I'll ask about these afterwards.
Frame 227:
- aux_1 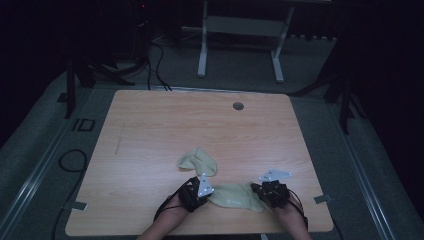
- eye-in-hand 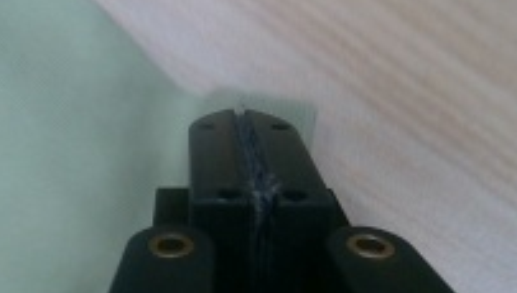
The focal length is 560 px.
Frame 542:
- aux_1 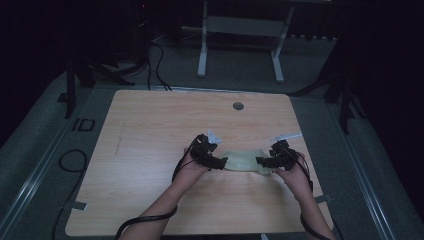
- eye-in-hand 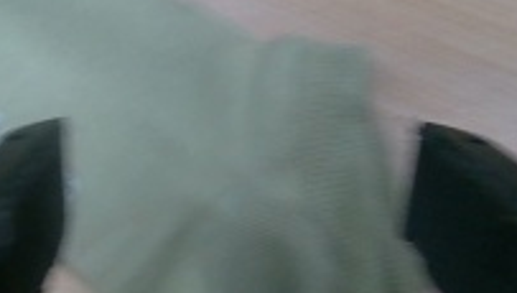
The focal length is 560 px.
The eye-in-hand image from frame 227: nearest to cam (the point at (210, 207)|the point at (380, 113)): the point at (210, 207)
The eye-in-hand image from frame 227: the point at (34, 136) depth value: 13 cm
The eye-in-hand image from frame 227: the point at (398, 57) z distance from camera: 15 cm
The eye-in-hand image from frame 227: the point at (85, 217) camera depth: 11 cm
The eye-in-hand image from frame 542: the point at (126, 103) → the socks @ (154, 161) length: 2 cm
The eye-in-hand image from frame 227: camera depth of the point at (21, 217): 11 cm
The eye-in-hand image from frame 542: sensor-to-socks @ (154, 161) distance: 15 cm
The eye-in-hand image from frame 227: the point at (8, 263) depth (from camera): 10 cm
